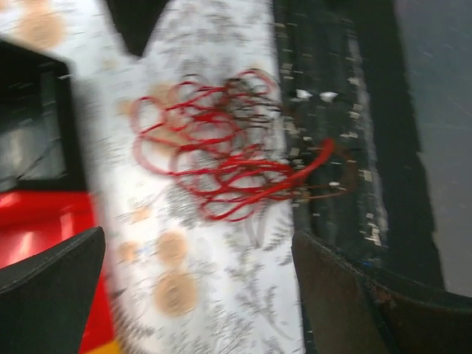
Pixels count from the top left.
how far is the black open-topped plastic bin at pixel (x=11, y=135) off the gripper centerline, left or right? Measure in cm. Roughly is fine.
Probably 18 centimetres to the left.
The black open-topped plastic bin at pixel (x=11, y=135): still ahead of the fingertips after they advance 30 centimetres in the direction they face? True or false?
false
